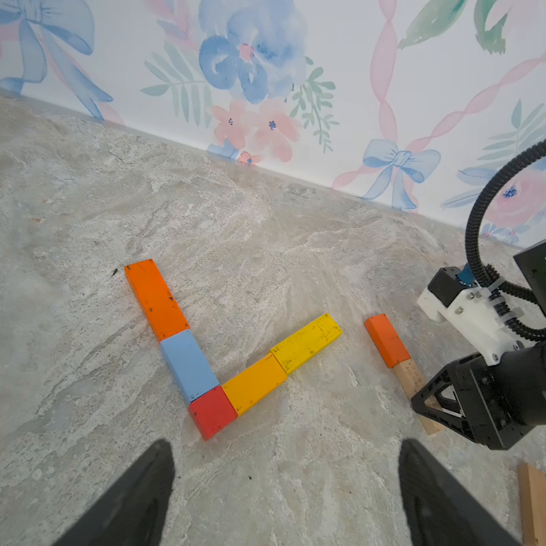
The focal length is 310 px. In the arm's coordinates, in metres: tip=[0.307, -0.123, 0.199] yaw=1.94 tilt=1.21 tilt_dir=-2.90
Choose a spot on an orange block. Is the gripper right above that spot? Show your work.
Orange block: at (168, 323)
Spot straight below the gripper: (205, 518)
Gap right in the image ≈ -0.062 m
Gap up in the image ≈ 0.137 m
Image right, in the arm's axes = (cos(yaw), sin(yaw)) = (cos(1.94), sin(1.94)) = (-0.361, 0.933)
Image up, in the arm's axes = (-sin(yaw), cos(yaw)) = (-0.933, -0.361)
Move = gap right × image right + gap up × image up = -0.062 × (-0.361, 0.933) + 0.137 × (-0.933, -0.361) = (-0.105, -0.107) m
Target = tip + move = (0.307, -0.123) + (-0.105, -0.107) = (0.202, -0.230) m
Distance to move = √((-0.105)² + (-0.107)²) = 0.150 m
Lined up (within 0.02 m)? 0.150 ≥ 0.02, so no
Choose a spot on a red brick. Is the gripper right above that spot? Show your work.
Red brick: at (214, 414)
Spot straight below the gripper: (205, 518)
Gap right in the image ≈ -0.007 m (measured in the arm's xy plane; from this camera angle, the point appears right of the landing spot)
Gap up in the image ≈ 0.065 m
Image right, in the arm's axes = (cos(yaw), sin(yaw)) = (cos(1.94), sin(1.94)) = (-0.361, 0.933)
Image up, in the arm's axes = (-sin(yaw), cos(yaw)) = (-0.933, -0.361)
Move = gap right × image right + gap up × image up = -0.007 × (-0.361, 0.933) + 0.065 × (-0.933, -0.361) = (-0.058, -0.030) m
Target = tip + move = (0.307, -0.123) + (-0.058, -0.030) = (0.249, -0.153) m
Distance to move = √((-0.058)² + (-0.030)²) = 0.065 m
Lined up (within 0.02 m)? 0.065 ≥ 0.02, so no
